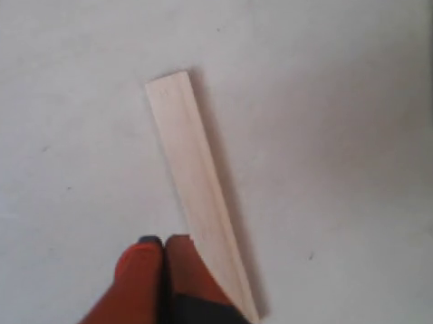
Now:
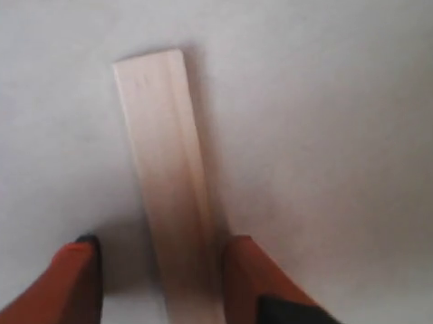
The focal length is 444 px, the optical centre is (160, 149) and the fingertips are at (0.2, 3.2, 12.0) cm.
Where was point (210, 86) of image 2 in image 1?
[208, 93]
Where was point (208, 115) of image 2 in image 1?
[209, 112]
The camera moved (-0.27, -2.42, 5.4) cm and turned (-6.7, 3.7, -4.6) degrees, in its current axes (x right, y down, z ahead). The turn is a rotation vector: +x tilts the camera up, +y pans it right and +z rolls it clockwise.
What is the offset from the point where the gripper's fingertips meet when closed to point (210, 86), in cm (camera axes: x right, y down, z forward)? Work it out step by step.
Same point in image 1: (208, 93)
Lens distortion: small
Without the rotation = (208, 93) rotated by (6.7, -3.7, 4.6) degrees = (186, 43)
Shift in y = 43 - 86 = -43 px
Pixels from centre = 43 - 149 = -106 px
Depth = (focal length × move down - pixels from centre × move ahead) / shift = (444 × (-2.42) - (-106) × 5.4) / (-43) = (-1074.48 - (-572.4)) / (-43) = -502.08 / (-43) = 11.7 cm
Right of the camera = (x - centre x) × depth / focal length = (210 - 160) × 11.7 / 444 = 1.3 cm
Down from the camera = (y - centre y) × depth / focal length = (86 - 149) × 11.7 / 444 = -1.7 cm
Offset = (right, down, depth) - fingertips = (1.3, -1.7, 11.7) - (0.2, 3.2, 12.0) = (1.1, -4.9, -0.3) cm
Is that point where the fingertips would close? no
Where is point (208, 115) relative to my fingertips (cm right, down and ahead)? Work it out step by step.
Same point in image 1: (209, 112)
Lens distortion: small
Without the rotation = (209, 112) rotated by (6.7, -3.7, 4.6) degrees = (186, 62)
Shift in y = 62 - 115 = -53 px
Pixels from centre = 62 - 149 = -87 px
Depth = (focal length × move down - pixels from centre × move ahead) / shift = (444 × (-2.42) - (-87) × 5.4) / (-53) = (-1074.48 - (-469.8)) / (-53) = -604.68 / (-53) = 11.4 cm
Right of the camera = (x - centre x) × depth / focal length = (208 - 160) × 11.4 / 444 = 1.2 cm
Down from the camera = (y - centre y) × depth / focal length = (115 - 149) × 11.4 / 444 = -0.9 cm
Offset = (right, down, depth) - fingertips = (1.2, -0.9, 11.4) - (0.2, 3.2, 12.0) = (1.0, -4.1, -0.6) cm
Is that point where the fingertips would close? no
